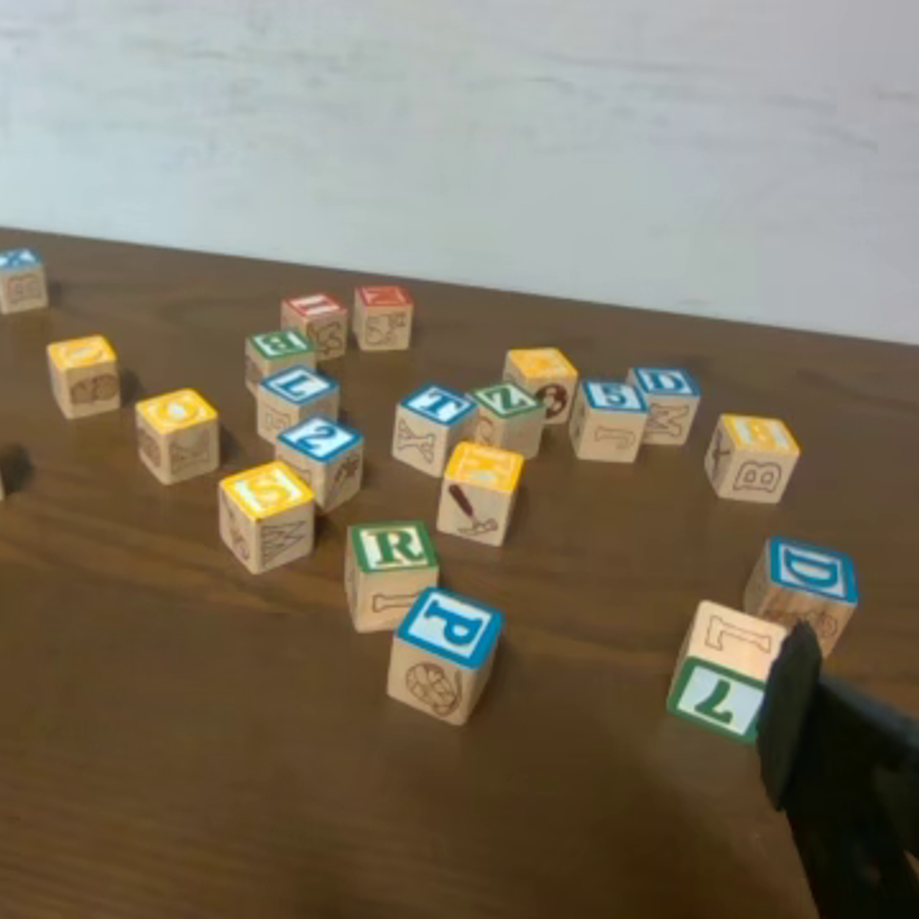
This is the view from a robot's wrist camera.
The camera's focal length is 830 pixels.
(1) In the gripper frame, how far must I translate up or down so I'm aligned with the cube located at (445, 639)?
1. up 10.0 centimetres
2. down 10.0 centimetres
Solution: 2.
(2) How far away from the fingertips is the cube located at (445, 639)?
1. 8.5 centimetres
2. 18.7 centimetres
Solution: 2.
